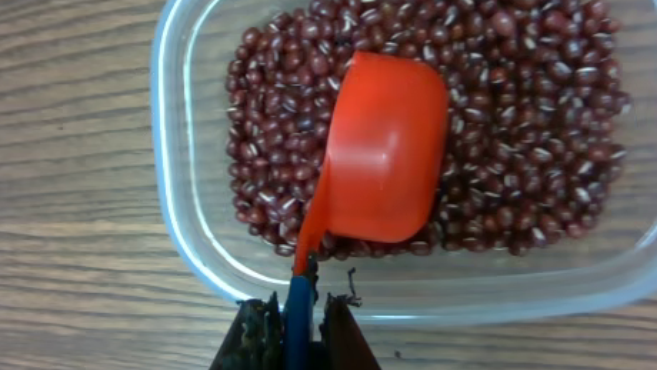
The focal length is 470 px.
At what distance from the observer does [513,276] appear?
20.2cm

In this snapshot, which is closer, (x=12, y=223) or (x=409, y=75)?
(x=409, y=75)

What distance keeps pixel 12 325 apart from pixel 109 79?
13.1cm

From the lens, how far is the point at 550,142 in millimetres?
152

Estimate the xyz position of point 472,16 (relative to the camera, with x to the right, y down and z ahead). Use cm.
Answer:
(4.7, -5.5, 15.0)

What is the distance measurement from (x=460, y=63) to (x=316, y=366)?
111mm

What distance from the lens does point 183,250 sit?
13.7cm

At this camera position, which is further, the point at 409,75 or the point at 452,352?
the point at 452,352

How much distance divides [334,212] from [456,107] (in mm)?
53

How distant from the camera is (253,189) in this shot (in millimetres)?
169

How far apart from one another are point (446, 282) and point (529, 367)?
2.05 inches

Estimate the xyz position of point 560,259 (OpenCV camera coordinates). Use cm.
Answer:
(9.8, 3.1, 20.1)

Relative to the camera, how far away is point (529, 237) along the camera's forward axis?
6.15 inches

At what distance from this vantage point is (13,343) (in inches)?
8.90

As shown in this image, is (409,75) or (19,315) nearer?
(409,75)

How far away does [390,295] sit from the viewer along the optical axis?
0.671ft

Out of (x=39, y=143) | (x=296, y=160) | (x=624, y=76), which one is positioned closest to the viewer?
(x=296, y=160)

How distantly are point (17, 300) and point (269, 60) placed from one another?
178 mm

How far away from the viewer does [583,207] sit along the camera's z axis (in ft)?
0.507

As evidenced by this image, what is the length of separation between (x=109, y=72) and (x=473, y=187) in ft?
0.554

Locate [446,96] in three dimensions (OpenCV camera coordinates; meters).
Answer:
(0.036, -0.027, 0.142)

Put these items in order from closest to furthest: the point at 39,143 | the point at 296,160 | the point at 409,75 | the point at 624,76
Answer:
the point at 409,75
the point at 296,160
the point at 624,76
the point at 39,143

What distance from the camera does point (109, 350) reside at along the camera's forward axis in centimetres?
22.2
